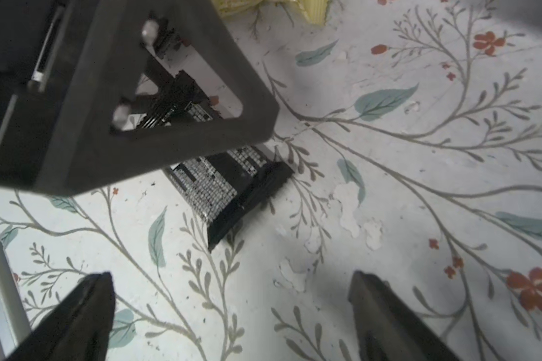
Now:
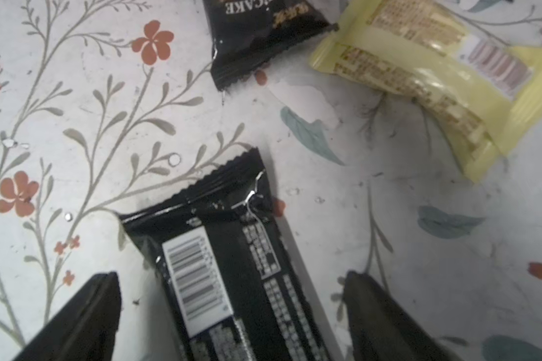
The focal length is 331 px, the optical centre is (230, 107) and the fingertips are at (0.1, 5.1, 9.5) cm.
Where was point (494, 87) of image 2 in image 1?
out of view
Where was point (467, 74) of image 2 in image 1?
out of view
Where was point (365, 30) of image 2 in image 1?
out of view
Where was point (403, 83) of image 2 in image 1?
out of view
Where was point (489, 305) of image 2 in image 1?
[352, 83]
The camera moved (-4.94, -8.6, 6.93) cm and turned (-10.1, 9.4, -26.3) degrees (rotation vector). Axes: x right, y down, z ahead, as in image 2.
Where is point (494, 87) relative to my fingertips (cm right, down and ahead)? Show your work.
Same point in image 1: out of view, so can't triangulate
Estimated depth ≈ 11.3 cm
Right of the camera = (x - centre x) · depth / focal length = (494 - 230) · 11.3 / 331 = 9.0 cm
Down from the camera = (y - centre y) · depth / focal length = (87 - 107) · 11.3 / 331 = -0.7 cm
From the fingertips = (right, down, depth) - fingertips = (9.0, -0.7, 11.3) - (0.1, 5.1, 9.5) = (8.9, -5.8, 1.8) cm
Would the fingertips close on that exact spot? no
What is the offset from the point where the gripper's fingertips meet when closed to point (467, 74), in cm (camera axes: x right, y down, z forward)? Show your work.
Same point in image 1: out of view, so can't triangulate
Estimated depth ≈ 11.5 cm
Right of the camera = (x - centre x) · depth / focal length = (467 - 230) · 11.5 / 331 = 8.2 cm
Down from the camera = (y - centre y) · depth / focal length = (74 - 107) · 11.5 / 331 = -1.1 cm
From the fingertips = (right, down, depth) - fingertips = (8.2, -1.1, 11.5) - (0.1, 5.1, 9.5) = (8.1, -6.2, 2.0) cm
Would the fingertips close on that exact spot? no
